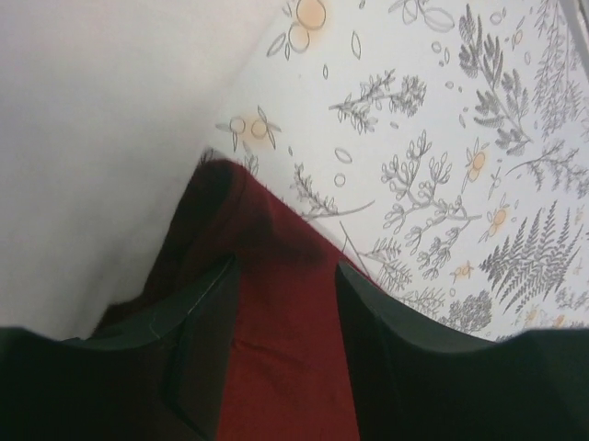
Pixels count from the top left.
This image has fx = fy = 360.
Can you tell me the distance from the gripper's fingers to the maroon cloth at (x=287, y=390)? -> 3.2 inches
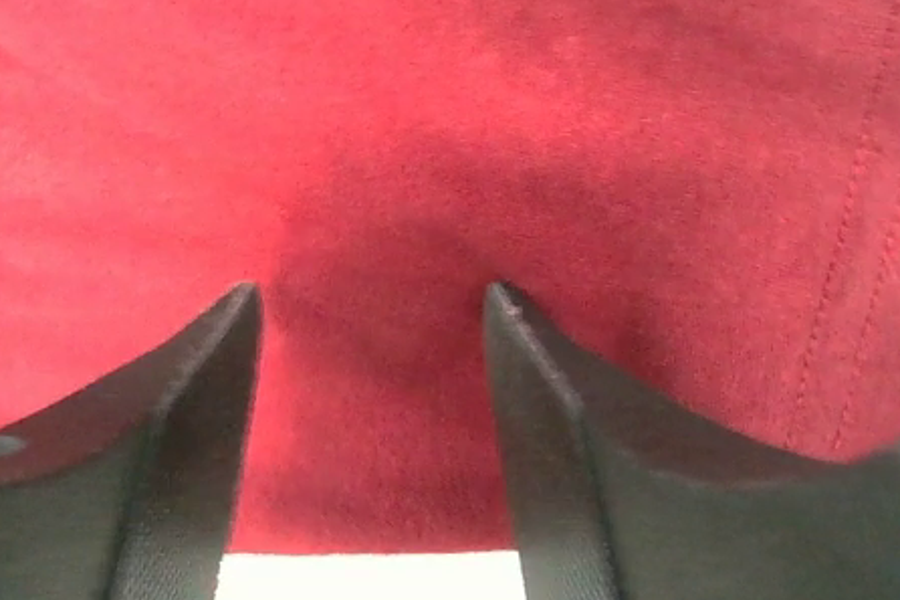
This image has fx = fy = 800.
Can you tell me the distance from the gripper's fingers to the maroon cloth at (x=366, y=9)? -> 2.1 inches
